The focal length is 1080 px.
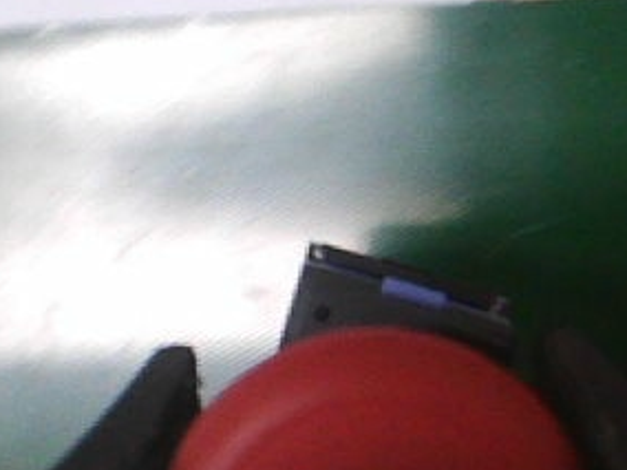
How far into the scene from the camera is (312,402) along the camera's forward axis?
9.1 cm

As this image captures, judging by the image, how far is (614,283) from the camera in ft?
0.649

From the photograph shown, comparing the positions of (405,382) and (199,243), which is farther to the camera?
(199,243)

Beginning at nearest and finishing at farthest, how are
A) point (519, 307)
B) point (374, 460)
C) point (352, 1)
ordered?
point (374, 460), point (519, 307), point (352, 1)

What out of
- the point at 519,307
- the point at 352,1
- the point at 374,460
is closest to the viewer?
the point at 374,460

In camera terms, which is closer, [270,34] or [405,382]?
[405,382]

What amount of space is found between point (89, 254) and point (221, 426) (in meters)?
0.125

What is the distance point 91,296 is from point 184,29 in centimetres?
5.4

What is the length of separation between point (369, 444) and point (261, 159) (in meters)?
0.122

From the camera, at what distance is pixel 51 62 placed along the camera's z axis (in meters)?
0.212

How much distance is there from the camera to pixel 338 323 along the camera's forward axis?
0.115 m

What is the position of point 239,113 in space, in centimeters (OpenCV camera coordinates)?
(-1.4, -2.3, 20.7)

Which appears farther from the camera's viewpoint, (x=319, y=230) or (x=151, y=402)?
(x=319, y=230)

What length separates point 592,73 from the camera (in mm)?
198

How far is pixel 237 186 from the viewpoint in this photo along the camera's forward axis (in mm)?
207

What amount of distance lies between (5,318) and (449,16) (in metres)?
0.102

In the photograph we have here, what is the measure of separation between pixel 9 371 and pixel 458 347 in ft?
0.448

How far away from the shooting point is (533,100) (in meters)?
0.200

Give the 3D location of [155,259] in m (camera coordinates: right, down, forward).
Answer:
(-0.030, 0.004, 0.209)

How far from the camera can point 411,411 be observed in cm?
9.0

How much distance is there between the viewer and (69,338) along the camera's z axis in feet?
0.692

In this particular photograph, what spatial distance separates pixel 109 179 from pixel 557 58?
8.8cm

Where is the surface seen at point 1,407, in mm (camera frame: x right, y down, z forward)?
(-59, 32, 212)
